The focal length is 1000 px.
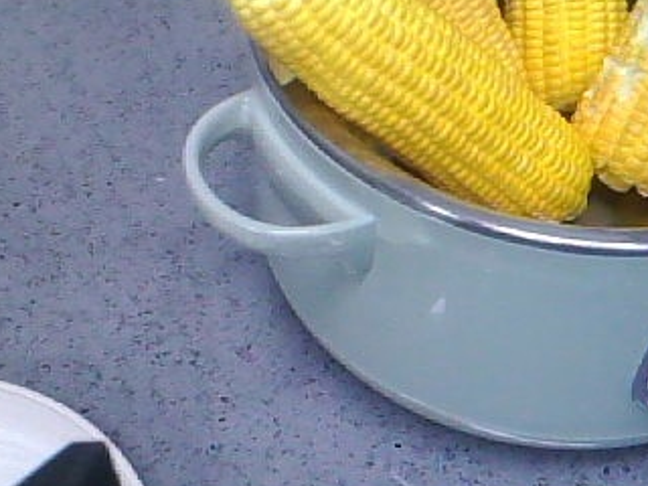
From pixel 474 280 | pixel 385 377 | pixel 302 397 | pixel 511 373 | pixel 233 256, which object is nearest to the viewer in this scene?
pixel 474 280

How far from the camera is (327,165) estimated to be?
12.33 inches

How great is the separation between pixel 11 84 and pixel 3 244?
0.11m

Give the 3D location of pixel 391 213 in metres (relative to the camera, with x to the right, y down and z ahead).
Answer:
(0.021, -0.009, 0.302)

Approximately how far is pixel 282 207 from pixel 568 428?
12.5 cm

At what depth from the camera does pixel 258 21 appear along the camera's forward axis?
0.30 m

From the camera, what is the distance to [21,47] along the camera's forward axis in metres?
0.56

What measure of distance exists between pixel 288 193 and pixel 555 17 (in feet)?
0.49

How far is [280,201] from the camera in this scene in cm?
34.2

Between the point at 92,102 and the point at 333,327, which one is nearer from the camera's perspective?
the point at 333,327

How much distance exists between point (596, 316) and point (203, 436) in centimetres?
17.4

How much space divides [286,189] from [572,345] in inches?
4.15

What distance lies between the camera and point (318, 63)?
0.31 m

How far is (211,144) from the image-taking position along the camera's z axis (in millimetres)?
337

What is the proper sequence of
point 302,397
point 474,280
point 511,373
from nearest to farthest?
point 474,280, point 511,373, point 302,397

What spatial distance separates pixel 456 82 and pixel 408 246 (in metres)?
0.06

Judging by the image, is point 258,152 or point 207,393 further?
point 207,393

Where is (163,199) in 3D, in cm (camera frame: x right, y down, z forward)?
(-7.5, -2.1, 48.5)

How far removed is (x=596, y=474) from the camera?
0.38m

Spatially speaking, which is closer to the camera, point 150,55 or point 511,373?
point 511,373

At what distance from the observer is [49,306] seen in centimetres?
44.6

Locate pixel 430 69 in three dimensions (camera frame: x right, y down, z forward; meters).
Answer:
(0.034, -0.056, 0.321)

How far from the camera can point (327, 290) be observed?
35.6cm
